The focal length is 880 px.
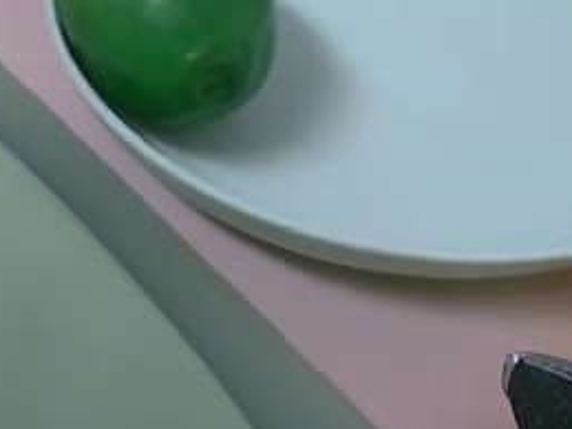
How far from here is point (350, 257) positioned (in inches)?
7.86

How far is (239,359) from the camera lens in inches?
7.43

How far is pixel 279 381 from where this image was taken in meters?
0.187

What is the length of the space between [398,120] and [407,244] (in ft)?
0.156

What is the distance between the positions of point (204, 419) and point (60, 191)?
7.1 centimetres

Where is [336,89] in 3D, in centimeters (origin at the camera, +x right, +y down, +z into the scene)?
(1.3, -3.4, 25.2)

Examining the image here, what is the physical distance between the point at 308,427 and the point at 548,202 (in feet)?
0.290

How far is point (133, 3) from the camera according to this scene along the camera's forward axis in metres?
0.206

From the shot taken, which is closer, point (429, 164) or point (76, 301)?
point (76, 301)

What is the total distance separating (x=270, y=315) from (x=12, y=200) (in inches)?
2.70

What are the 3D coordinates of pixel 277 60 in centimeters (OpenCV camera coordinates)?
(-0.3, -4.3, 25.7)

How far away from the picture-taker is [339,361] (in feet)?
0.635

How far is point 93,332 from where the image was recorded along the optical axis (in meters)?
0.186

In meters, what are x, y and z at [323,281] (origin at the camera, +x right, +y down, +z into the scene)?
(0.008, 0.016, 0.209)

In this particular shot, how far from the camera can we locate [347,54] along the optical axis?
0.263m

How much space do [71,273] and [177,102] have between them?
48 mm

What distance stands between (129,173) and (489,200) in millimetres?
89

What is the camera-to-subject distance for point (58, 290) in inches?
7.54

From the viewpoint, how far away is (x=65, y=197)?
0.692 feet
